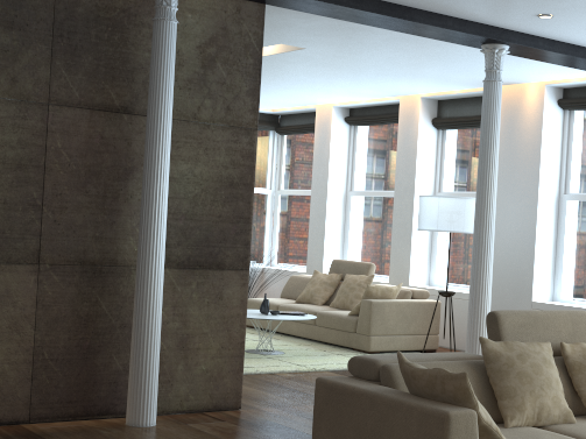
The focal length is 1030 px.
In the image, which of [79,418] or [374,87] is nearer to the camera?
[79,418]

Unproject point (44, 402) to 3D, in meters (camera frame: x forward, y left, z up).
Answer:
(6.59, 1.56, -1.15)

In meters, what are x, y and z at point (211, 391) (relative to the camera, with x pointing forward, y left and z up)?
(7.25, 0.57, -1.21)

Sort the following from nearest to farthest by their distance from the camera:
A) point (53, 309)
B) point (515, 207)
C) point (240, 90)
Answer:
1. point (53, 309)
2. point (240, 90)
3. point (515, 207)

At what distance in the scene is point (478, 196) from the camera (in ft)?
27.3

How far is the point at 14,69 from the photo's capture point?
6418mm

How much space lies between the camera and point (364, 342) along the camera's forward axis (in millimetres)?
10965

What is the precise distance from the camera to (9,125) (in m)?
6.41

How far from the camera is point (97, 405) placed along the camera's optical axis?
6.78m

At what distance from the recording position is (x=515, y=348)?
5375mm

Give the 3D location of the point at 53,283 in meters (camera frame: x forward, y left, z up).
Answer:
(6.59, 1.51, -0.40)

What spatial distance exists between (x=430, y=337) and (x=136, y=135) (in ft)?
18.0

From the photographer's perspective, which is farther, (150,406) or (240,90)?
(240,90)

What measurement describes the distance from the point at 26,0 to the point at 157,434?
2.79 metres

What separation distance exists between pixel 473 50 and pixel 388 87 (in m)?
2.85

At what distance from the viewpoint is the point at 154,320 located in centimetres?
665

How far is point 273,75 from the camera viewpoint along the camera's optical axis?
11589 mm

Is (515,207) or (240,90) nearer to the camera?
(240,90)

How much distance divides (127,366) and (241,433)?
921 millimetres

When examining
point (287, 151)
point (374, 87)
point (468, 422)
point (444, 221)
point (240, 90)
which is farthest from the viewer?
point (287, 151)

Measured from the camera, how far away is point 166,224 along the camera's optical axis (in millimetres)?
6716

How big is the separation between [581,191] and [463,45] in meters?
2.79

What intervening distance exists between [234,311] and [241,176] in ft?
3.14
